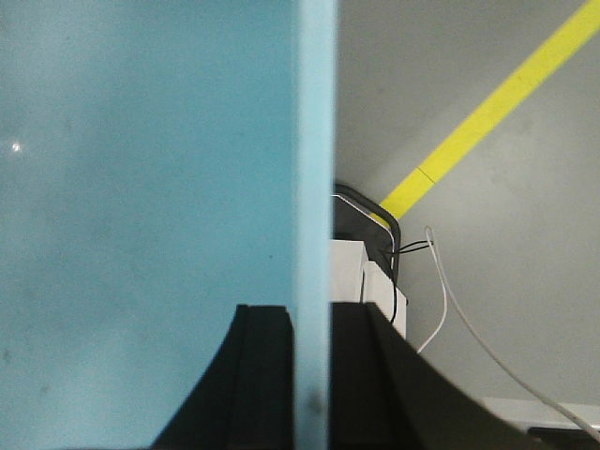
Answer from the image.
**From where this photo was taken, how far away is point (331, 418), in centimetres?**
It's about 8.2 centimetres away.

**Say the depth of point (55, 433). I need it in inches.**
It's 8.3 inches away.

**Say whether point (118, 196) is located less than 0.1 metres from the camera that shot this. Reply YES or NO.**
NO

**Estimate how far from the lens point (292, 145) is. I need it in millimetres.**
Approximately 215 millimetres.

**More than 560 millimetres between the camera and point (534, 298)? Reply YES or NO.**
YES

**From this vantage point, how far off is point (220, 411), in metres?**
It's about 0.077 metres away.

